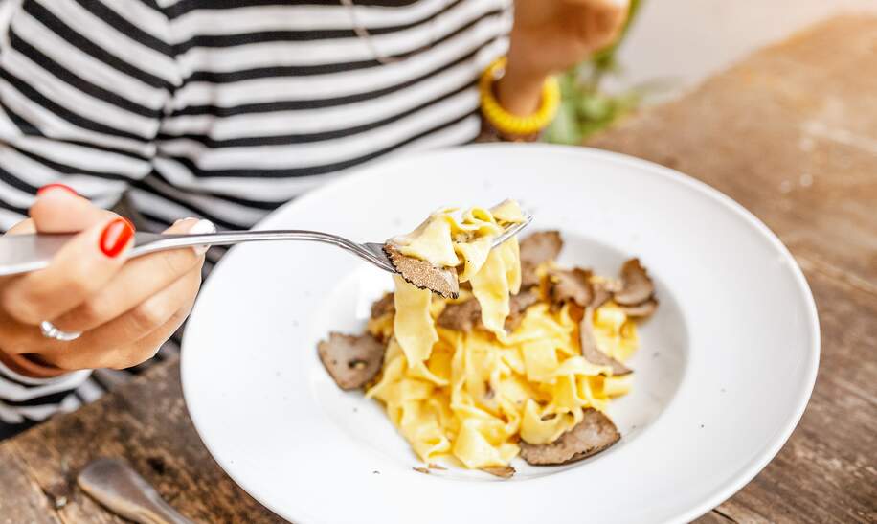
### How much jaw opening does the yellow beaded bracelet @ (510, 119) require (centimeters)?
5.6 cm

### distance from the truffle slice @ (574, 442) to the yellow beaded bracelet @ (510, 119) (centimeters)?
31.3 cm

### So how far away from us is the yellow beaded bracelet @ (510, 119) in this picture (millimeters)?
803 mm

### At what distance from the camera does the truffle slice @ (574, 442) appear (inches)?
21.7 in

